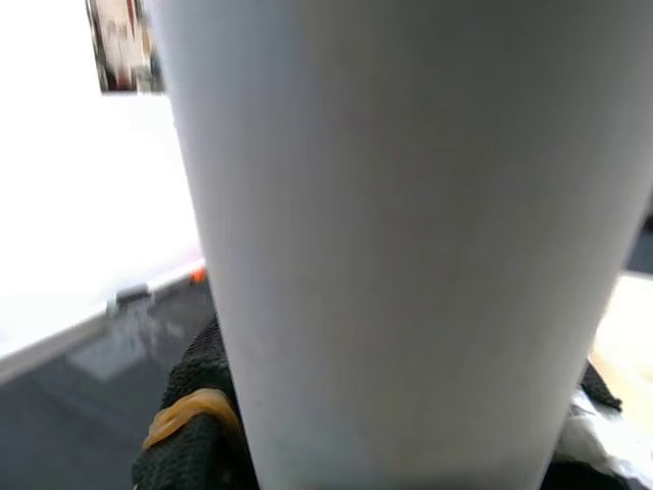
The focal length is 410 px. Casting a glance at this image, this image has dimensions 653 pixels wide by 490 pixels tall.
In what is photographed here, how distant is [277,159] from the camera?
0.04 meters

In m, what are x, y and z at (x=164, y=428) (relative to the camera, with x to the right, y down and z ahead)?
(-0.025, 0.028, 0.062)

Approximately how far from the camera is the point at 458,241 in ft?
0.14

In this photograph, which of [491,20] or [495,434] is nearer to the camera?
[491,20]

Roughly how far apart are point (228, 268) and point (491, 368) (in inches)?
1.34

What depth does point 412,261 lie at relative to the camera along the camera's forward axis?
1.66 inches

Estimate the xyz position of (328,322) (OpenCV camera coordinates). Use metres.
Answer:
(0.000, 0.009, 0.047)

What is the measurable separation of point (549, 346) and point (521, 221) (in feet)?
0.06

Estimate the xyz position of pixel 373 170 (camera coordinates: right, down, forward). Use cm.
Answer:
(0.4, -0.7, 3.9)

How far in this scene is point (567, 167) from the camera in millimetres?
39

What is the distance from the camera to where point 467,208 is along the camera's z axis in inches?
1.56

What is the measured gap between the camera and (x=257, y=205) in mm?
44

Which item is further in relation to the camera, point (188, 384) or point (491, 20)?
point (188, 384)

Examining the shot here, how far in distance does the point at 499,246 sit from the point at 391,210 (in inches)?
0.46

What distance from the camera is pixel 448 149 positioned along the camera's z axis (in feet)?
0.12

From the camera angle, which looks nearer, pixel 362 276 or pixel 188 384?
pixel 362 276

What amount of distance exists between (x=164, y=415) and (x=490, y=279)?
0.170 ft

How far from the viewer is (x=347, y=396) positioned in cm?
5.2

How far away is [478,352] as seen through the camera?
4.7 cm
